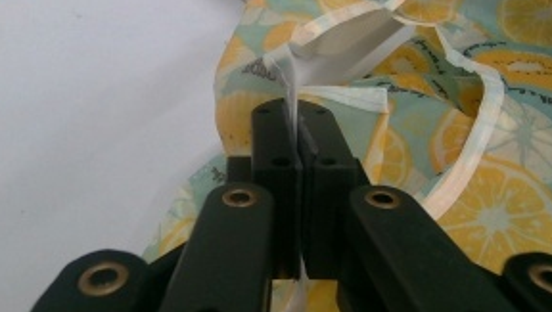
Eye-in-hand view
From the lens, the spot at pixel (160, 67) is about twenty-seven centimetres away.
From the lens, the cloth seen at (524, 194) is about fifteen centimetres away.
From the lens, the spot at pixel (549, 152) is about seventeen centimetres away.
